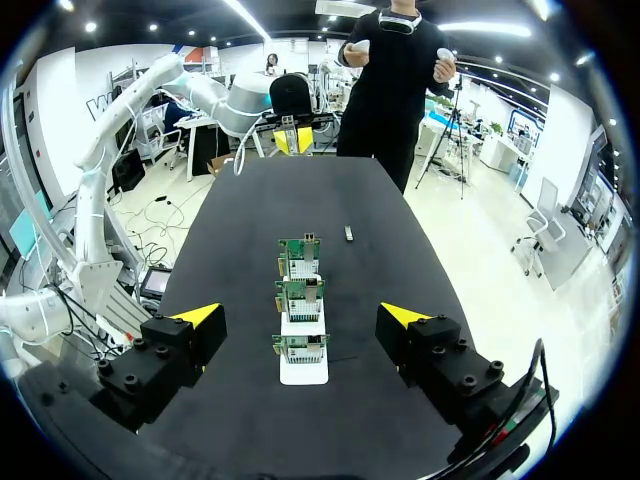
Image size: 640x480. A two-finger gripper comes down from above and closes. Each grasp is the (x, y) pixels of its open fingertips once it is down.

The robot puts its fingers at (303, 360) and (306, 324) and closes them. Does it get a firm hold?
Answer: Yes

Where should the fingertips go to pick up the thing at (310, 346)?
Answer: [[267, 341], [333, 349]]

